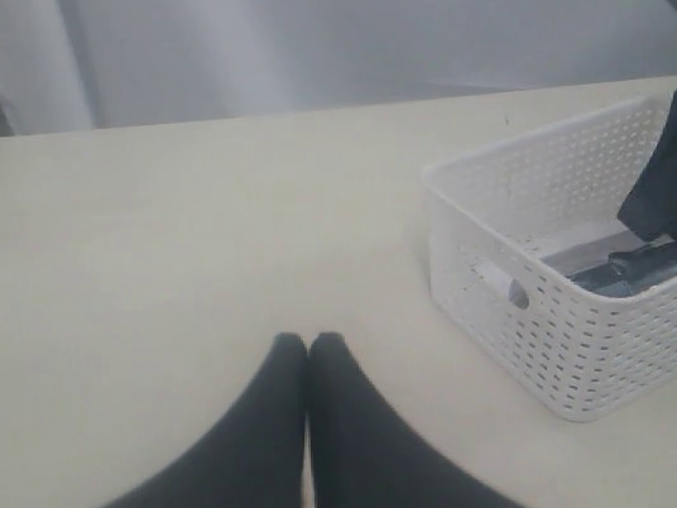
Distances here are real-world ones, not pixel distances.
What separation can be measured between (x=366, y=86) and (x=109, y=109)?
0.345 metres

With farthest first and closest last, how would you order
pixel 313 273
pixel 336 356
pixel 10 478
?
pixel 313 273, pixel 10 478, pixel 336 356

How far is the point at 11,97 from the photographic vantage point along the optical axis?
0.746 meters

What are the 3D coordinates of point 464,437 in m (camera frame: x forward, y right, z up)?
(0.334, 0.065, -0.095)

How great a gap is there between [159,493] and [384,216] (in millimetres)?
451

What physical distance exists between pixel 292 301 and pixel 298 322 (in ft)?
0.073

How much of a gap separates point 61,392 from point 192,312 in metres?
0.094

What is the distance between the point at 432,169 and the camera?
1.227ft

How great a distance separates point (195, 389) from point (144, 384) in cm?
3.2

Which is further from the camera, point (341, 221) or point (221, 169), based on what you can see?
point (221, 169)

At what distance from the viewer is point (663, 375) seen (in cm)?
34.9

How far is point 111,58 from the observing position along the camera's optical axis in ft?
2.510

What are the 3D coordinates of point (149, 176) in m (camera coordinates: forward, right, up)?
(0.585, -0.180, 0.074)

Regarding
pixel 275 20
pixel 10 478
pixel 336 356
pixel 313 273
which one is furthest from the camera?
pixel 275 20

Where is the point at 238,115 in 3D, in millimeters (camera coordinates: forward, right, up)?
(819, -134, 185)

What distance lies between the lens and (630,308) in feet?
0.932

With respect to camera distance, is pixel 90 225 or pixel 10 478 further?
pixel 90 225

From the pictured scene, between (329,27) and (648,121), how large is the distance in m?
0.444

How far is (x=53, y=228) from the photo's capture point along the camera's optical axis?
1.700 ft

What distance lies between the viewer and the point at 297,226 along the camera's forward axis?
50.2 centimetres

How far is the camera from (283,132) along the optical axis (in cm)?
65.1

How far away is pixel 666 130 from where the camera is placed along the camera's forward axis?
326mm
